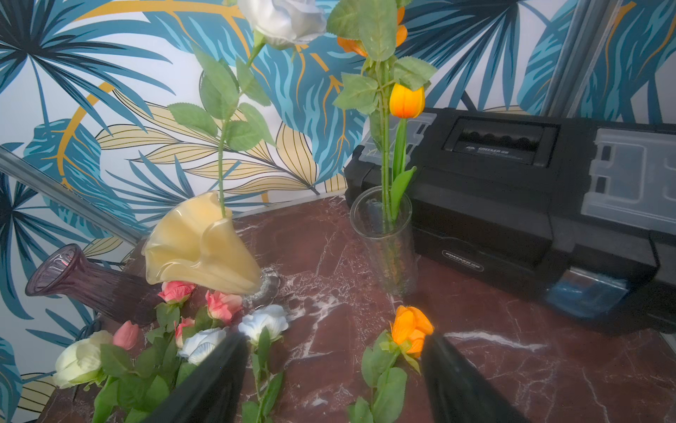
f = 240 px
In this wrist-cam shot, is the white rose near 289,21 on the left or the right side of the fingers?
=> The white rose near 289,21 lies to the gripper's left.
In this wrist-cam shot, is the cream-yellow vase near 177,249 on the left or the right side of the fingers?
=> The cream-yellow vase near 177,249 lies to the gripper's left.
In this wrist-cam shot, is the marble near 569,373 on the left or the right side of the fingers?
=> The marble near 569,373 lies to the gripper's right.
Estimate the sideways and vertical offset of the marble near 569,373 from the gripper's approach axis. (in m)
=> To line the gripper up with the marble near 569,373 in its own frame, it should move 0.307 metres to the right and 0.229 metres down.
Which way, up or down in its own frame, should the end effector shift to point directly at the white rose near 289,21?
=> For pointing at the white rose near 289,21, the required vertical shift in the end effector's frame is up.
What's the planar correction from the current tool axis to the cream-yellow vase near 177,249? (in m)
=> The sideways and vertical offset from the gripper's axis to the cream-yellow vase near 177,249 is 0.260 metres to the left and 0.145 metres down.
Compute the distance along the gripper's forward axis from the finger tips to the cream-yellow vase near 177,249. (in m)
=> The approach-axis offset between the TCP and the cream-yellow vase near 177,249 is 0.260 metres.
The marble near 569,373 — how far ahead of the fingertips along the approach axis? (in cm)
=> Measured along the approach axis, the fingertips are short of the marble near 569,373 by 12.6 centimetres.
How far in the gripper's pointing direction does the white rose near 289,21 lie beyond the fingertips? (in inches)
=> For the fingertips to be even with the white rose near 289,21, the arm must advance 6.5 inches.
